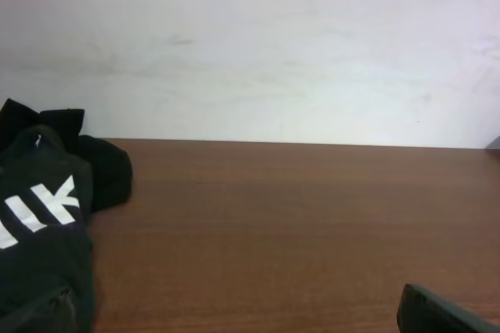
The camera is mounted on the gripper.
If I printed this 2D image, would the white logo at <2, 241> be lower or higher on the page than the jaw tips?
Higher.
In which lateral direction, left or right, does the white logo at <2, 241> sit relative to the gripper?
Left.
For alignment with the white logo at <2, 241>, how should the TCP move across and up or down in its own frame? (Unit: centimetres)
Left by 23.5 cm, then down by 12.2 cm.
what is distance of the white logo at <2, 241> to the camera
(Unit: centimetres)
About 32.9 cm.
